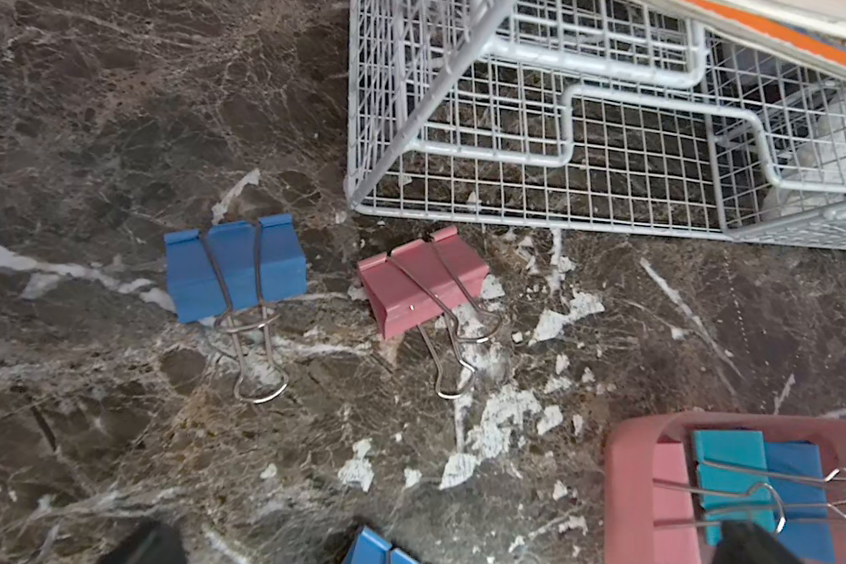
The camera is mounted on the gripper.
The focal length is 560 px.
To move the blue clip @ column 234, row 269 onto the spot where the pink clip @ column 420, row 280 is, which way and how far in camera left/right, up/down and forward/back?
A: left 0.07 m, then down 0.01 m, then forward 0.02 m B: right 0.07 m, then down 0.01 m, then forward 0.02 m
B
Would a finger opening of 0.01 m be wide enough for the pink clip @ column 420, row 280?
A: No B: Yes
A
